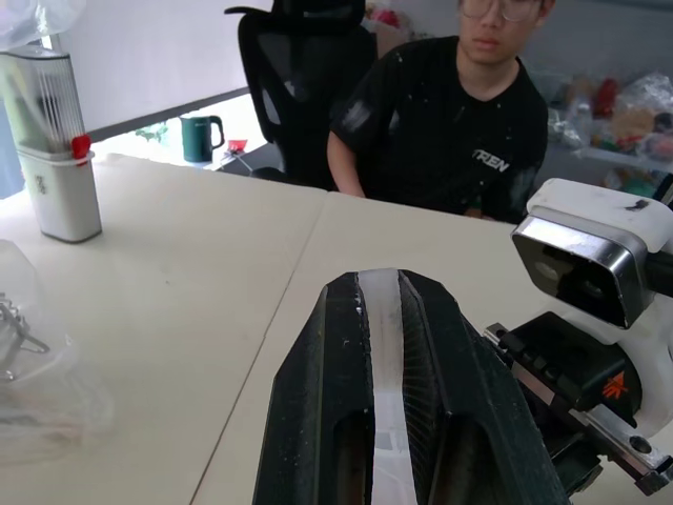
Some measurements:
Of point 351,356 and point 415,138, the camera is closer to point 351,356.
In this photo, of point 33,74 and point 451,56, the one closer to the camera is point 33,74.
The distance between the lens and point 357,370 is 62 millimeters.
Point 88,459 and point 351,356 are 275 millimeters apart.
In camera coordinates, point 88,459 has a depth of 258 millimeters.
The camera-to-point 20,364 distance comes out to 278 millimeters.
